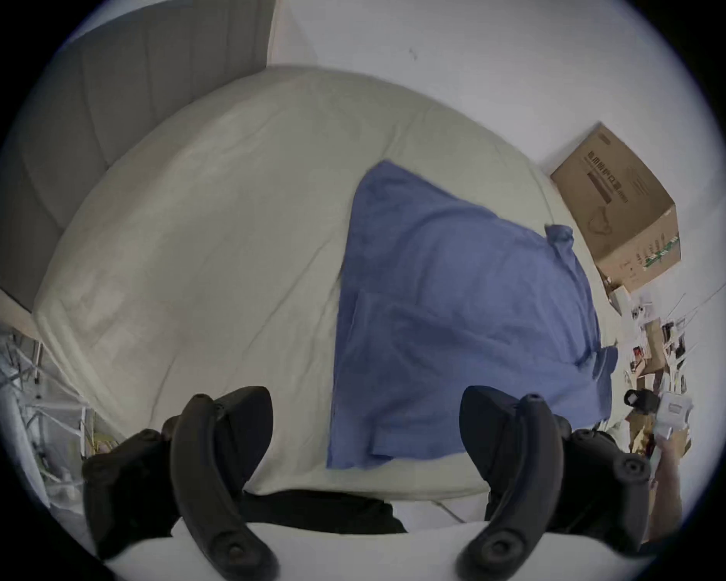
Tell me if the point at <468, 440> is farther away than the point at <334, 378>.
no

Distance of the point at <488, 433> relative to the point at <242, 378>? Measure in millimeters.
178

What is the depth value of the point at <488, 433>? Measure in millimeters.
64

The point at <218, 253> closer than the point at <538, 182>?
yes

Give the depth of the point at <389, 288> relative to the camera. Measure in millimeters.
228

